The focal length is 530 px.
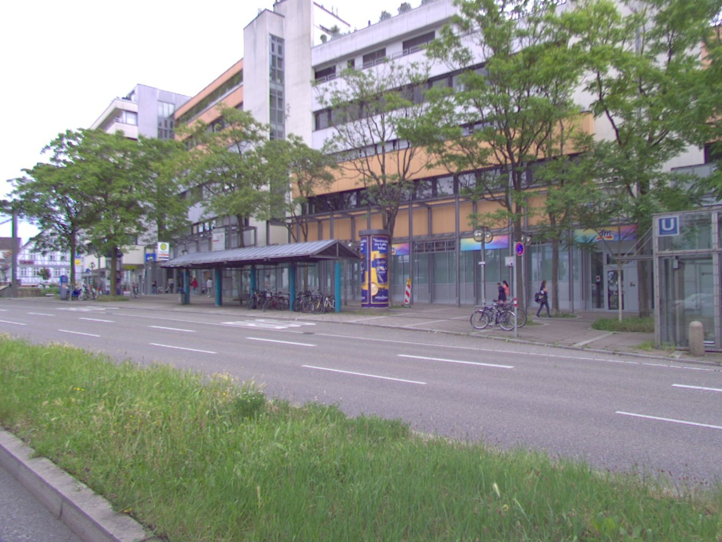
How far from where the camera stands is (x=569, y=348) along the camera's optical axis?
1414 cm

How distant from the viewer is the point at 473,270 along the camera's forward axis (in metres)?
32.5

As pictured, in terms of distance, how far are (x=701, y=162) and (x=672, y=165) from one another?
4.62ft

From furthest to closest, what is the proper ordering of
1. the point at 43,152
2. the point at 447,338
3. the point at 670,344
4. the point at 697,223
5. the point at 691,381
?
the point at 43,152
the point at 447,338
the point at 697,223
the point at 670,344
the point at 691,381

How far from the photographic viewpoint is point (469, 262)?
32856 millimetres

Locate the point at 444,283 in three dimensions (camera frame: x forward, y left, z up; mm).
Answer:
(34123, -5527, -836)

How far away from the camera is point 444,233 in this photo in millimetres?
34045

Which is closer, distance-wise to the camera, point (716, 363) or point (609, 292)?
point (716, 363)

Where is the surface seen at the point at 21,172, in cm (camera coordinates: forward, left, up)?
(4238, 2563, 727)

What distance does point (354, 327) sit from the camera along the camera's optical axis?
22220mm

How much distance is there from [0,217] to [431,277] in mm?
35349

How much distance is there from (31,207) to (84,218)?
11.5 feet

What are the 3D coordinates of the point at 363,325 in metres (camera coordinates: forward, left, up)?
(22.01, -0.15, -2.21)

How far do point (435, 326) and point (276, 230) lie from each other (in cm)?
2825

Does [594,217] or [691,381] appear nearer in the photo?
[691,381]

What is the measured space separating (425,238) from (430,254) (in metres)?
3.34

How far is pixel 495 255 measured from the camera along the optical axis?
31.9 m

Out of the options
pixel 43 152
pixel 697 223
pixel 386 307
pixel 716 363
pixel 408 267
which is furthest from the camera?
pixel 43 152

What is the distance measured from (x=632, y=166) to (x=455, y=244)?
19.5 metres

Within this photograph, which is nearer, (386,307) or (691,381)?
(691,381)

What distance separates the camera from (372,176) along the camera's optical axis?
102ft

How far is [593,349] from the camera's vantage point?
13.7 meters

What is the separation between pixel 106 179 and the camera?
4110cm
